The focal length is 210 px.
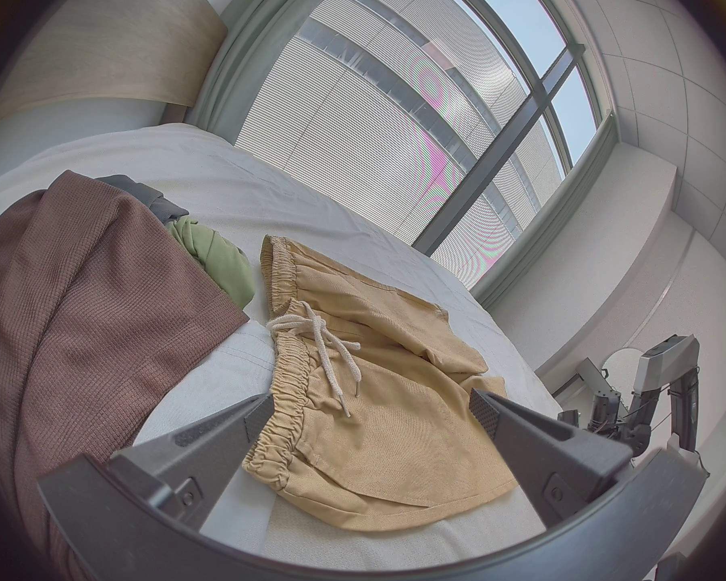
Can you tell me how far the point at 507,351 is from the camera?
804mm

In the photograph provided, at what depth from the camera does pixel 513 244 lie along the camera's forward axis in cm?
158.7

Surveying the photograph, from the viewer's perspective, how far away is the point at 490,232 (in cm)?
153.7

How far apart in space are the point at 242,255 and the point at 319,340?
0.125m

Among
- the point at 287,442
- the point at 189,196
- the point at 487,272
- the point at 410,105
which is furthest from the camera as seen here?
the point at 487,272

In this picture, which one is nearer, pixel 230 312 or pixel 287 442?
pixel 287 442

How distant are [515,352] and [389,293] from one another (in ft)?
3.100

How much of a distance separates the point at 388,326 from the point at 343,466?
6.32 inches

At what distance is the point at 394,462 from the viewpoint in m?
0.168

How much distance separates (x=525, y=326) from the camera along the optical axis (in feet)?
5.316

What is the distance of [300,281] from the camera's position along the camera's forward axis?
0.784ft

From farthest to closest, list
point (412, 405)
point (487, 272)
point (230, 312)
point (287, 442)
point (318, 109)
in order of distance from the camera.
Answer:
point (487, 272), point (318, 109), point (412, 405), point (230, 312), point (287, 442)

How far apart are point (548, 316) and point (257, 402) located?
87.57 inches

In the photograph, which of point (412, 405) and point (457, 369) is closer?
point (412, 405)

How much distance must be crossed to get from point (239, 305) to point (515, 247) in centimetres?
206.1

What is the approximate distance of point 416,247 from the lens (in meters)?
1.521

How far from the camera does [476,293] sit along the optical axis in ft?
5.740

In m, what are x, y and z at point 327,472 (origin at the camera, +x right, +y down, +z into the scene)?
(-0.027, 0.134, 0.122)

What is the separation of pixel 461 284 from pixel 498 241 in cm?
60.9

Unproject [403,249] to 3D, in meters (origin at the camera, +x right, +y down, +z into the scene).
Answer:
(0.212, -0.215, 1.061)

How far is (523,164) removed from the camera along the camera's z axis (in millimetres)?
1218

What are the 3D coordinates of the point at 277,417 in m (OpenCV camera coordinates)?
(-0.056, 0.083, 0.118)

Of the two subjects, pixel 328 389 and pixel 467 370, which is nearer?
pixel 328 389
